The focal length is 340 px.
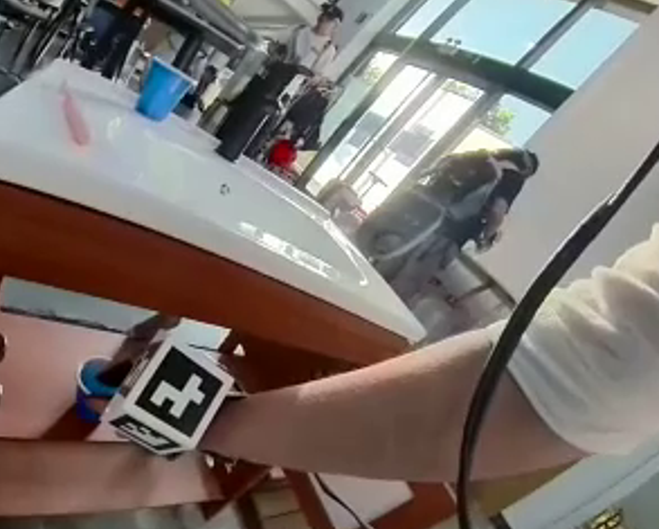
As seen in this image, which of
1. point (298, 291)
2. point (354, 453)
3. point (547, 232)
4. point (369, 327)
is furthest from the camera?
point (547, 232)

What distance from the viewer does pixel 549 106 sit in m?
3.156

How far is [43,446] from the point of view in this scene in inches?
19.46

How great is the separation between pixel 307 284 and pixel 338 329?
100 millimetres

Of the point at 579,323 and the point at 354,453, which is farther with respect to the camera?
the point at 354,453

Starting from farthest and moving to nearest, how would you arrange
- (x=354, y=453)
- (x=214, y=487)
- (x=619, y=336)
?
(x=214, y=487) > (x=354, y=453) > (x=619, y=336)

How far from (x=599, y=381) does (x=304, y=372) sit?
0.534 metres

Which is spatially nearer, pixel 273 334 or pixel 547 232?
pixel 273 334

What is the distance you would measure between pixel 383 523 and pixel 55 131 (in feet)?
2.037

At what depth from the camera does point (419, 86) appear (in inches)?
169.71

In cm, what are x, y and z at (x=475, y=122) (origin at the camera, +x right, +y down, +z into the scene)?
(153.8, -158.3, 363.6)

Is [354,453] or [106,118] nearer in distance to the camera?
[354,453]

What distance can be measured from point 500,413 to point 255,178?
54.4 cm

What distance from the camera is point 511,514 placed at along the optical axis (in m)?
1.696

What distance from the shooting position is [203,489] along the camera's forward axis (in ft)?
2.163

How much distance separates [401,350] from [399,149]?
4.002 meters

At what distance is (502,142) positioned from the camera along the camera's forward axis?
132.36 inches

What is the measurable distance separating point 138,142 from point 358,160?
4.246 m

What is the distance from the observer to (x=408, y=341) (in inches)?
21.20

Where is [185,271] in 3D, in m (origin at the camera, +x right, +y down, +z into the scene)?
(-0.121, 0.002, 0.280)

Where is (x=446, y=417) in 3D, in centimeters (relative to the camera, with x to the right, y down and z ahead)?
(8.1, 9.9, 20.7)

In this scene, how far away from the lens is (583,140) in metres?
2.437

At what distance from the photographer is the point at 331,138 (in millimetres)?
4840
